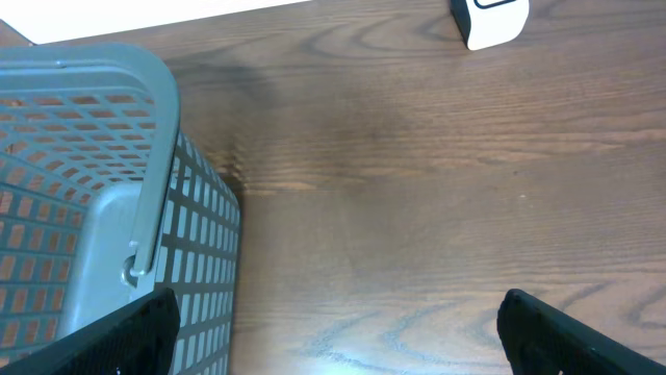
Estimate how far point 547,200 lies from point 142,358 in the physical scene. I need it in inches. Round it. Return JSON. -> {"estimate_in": 20}
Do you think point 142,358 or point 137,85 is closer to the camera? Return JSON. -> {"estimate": "point 142,358"}
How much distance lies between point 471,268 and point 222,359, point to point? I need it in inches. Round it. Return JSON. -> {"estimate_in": 13}
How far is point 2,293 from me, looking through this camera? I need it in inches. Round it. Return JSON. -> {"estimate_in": 15}
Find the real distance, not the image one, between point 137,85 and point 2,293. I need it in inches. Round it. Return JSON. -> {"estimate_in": 12}
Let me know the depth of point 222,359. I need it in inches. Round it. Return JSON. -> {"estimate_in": 16}
